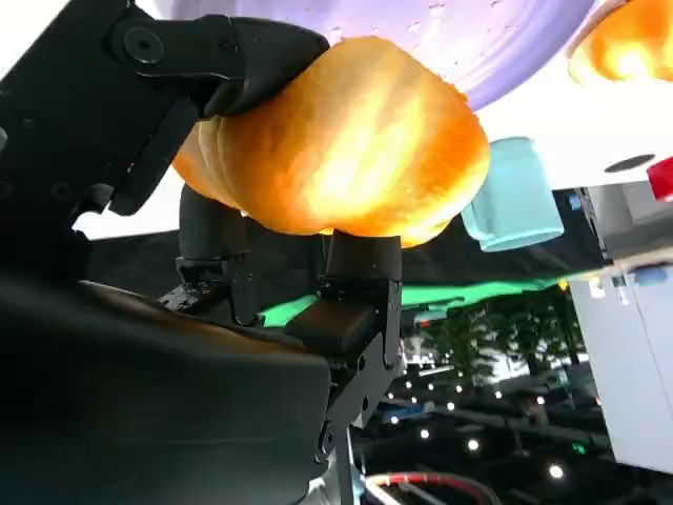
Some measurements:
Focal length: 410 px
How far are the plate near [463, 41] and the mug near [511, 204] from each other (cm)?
19 cm.

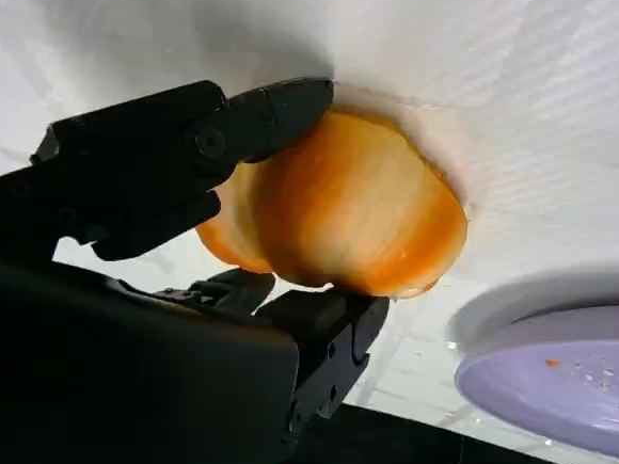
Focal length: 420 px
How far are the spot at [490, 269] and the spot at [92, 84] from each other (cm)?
19 cm.

